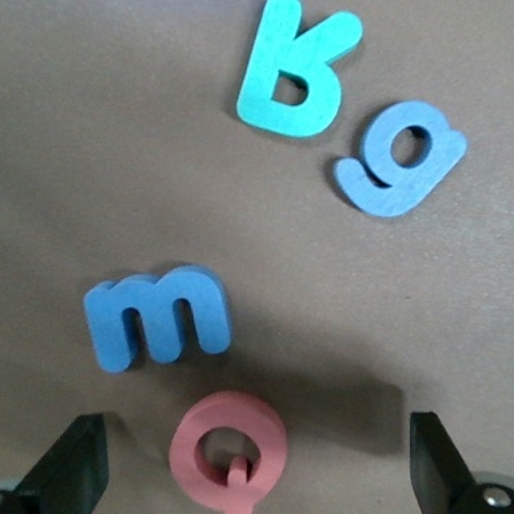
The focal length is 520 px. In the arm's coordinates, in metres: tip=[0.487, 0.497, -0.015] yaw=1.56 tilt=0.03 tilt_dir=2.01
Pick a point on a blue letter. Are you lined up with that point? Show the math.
Blue letter: at (287, 55)
Where the gripper would land: (258, 419)
Gap right in the picture ≈ 0.010 m
Gap up in the picture ≈ 0.107 m
Picture right, in the arm's axes = (cos(yaw), sin(yaw)) = (cos(1.56), sin(1.56)) = (0.011, 1.000)
Picture up, in the arm's axes = (-sin(yaw), cos(yaw)) = (-1.000, 0.011)
Move = gap right * picture right + gap up * picture up = 0.010 * (0.011, 1.000) + 0.107 * (-1.000, 0.011) = (-0.107, 0.011) m
Target = tip + move = (0.487, 0.497) + (-0.107, 0.011) = (0.380, 0.508) m
Distance to move = sqrt((-0.107)^2 + 0.011^2) = 0.108 m
Lined up (within 0.02 m)? 0.108 >= 0.02, so no
